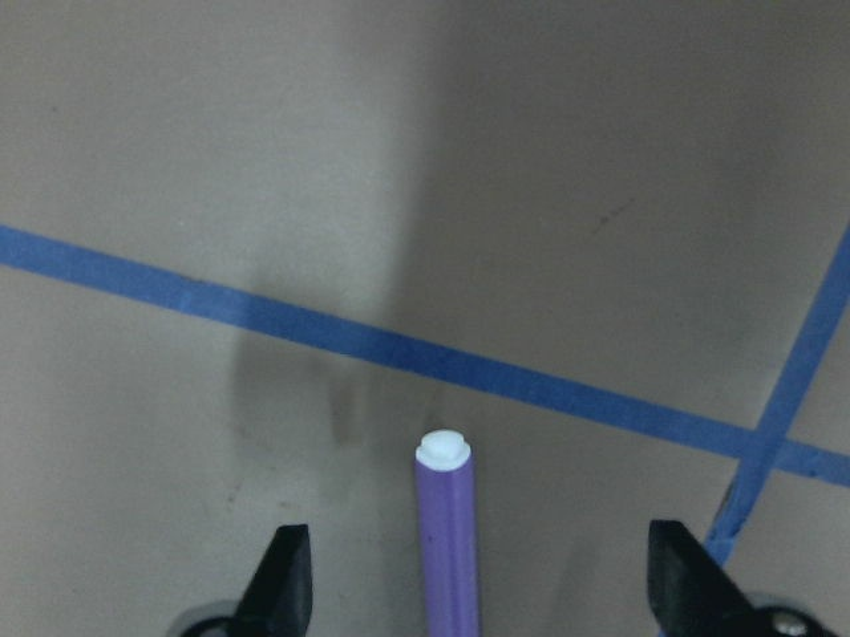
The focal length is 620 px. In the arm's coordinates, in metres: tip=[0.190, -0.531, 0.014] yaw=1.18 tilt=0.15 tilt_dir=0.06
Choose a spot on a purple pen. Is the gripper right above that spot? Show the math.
Purple pen: pixel (444, 454)
Where the gripper would land: (469, 512)
Offset right in the image ≈ -0.007 m
Offset up in the image ≈ 0.019 m
Image right, in the arm's axes = (cos(yaw), sin(yaw)) = (cos(1.18), sin(1.18)) = (0.381, 0.925)
Image up, in the arm's axes = (-sin(yaw), cos(yaw)) = (-0.925, 0.381)
Move = offset right · image right + offset up · image up = -0.007 · (0.381, 0.925) + 0.019 · (-0.925, 0.381) = (-0.020, 0.001) m
Goal = tip + move = (0.190, -0.531) + (-0.020, 0.001) = (0.170, -0.530) m
Distance to move = √((-0.020)² + 0.001²) = 0.02002 m
Lined up (within 0.02 m)? 0.02002 ≥ 0.02, so no
